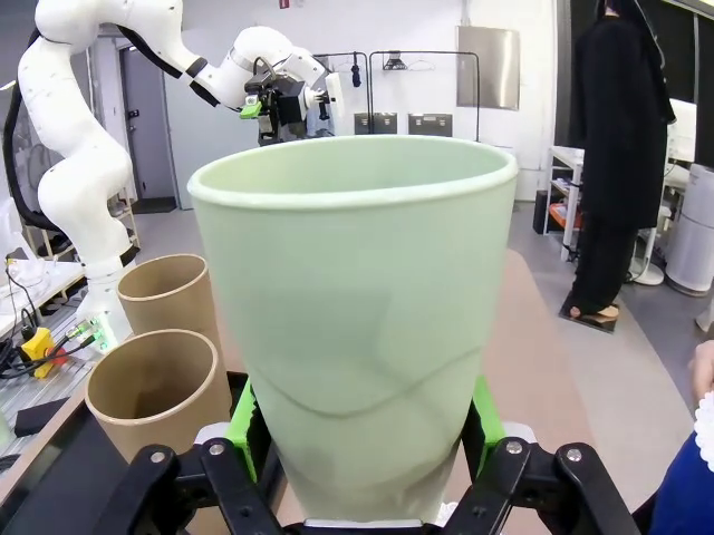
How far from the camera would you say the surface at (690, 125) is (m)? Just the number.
1.88
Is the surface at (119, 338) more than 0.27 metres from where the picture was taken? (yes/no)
Yes.
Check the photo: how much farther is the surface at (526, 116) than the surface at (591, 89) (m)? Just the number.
1.83
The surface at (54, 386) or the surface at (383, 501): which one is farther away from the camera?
surface at (54, 386)
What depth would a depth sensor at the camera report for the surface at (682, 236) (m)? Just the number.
2.09
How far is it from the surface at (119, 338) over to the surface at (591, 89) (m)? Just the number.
2.10
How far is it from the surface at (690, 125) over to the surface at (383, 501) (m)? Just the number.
2.97
